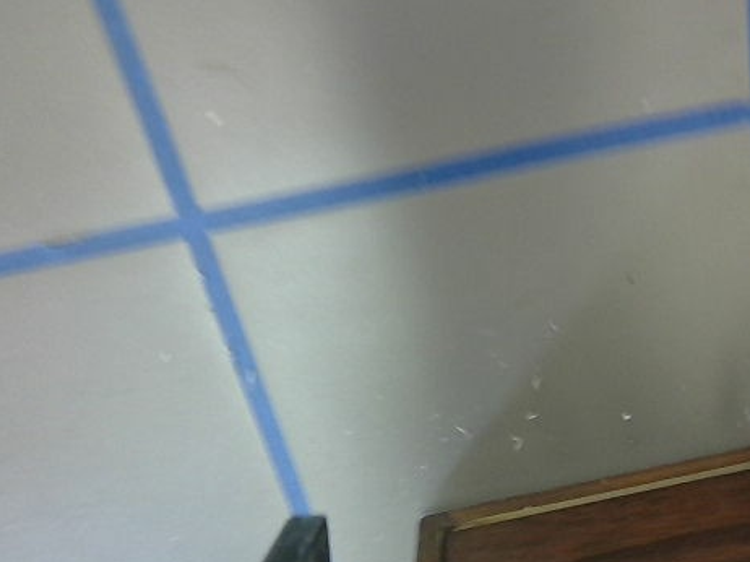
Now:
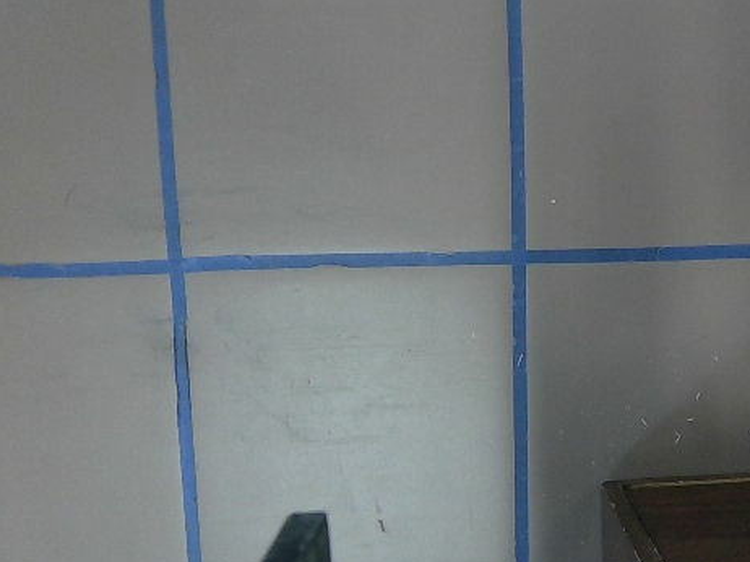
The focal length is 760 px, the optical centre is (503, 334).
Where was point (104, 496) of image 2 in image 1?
out of view
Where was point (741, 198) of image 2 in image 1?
[547, 59]
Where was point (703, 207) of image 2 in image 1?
[484, 86]
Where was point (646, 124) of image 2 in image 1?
out of view
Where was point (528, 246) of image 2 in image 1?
[206, 208]
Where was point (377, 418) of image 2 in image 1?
[77, 488]
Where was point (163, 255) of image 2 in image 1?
out of view
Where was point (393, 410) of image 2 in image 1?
[95, 474]
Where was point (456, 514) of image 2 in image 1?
out of view
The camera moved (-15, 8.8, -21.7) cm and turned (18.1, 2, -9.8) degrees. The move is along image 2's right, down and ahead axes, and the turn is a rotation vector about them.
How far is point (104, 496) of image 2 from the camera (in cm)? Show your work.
In image 1: out of view, so can't triangulate
Estimated depth ≈ 54.6 cm
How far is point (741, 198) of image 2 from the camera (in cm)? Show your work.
In image 1: (547, 59)
Lens distortion: small
Without the rotation = (547, 59) rotated by (-18.1, -2, 9.8) degrees = (542, 318)
Parallax in x = 542 − 741 = -199 px
Pixels from centre = 542 − 503 = 39 px
Depth = (focal length × move right − pixels from centre × move ahead) ÷ parallax = (760 × (-15) − 39 × (-21.7)) ÷ (-199) = (-11400 − (-846.3)) ÷ (-199) = -10553.7 ÷ (-199) = 53.0 cm
